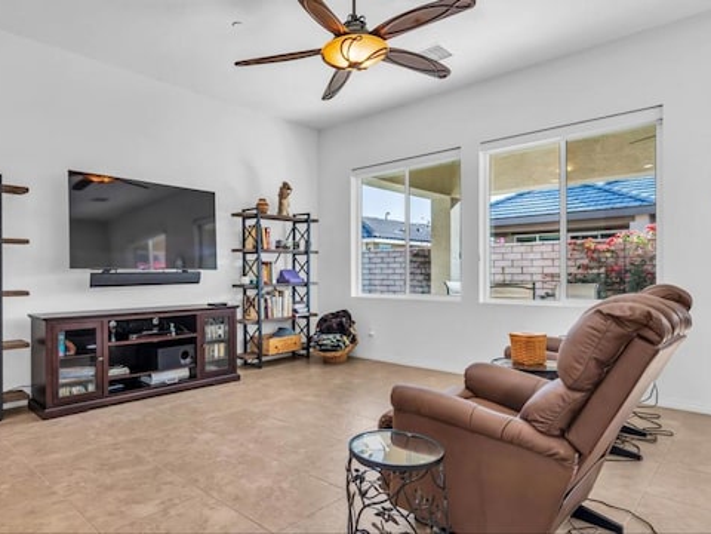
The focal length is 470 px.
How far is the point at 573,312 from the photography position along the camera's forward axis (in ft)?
14.8

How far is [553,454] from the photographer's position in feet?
5.32

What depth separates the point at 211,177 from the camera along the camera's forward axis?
207 inches

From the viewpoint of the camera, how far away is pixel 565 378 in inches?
63.5

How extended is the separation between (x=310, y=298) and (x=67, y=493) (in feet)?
13.7

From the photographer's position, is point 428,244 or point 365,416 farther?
point 428,244

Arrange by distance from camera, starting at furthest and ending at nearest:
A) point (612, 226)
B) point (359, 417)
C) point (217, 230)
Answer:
point (217, 230) → point (612, 226) → point (359, 417)

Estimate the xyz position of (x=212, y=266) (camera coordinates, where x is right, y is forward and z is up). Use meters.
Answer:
(-1.52, 4.94, 0.01)

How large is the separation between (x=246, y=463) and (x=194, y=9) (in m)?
3.22

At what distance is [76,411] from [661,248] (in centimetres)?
493

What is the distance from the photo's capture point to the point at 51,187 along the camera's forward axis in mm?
3993

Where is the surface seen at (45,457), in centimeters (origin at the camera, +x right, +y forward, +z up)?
(-187, 273, -115)

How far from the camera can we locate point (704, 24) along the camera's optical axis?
3.91 m

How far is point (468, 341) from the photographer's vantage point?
515 centimetres

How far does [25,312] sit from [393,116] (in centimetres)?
441

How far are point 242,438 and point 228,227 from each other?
2915 millimetres

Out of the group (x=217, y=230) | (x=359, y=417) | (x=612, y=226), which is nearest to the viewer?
(x=359, y=417)

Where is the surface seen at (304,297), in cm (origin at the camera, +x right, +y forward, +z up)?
(-67, 613, -39)

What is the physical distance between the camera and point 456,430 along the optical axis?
1.85 metres

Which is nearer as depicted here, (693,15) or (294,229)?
(693,15)

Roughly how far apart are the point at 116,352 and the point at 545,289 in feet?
13.5

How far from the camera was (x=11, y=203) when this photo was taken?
375 centimetres
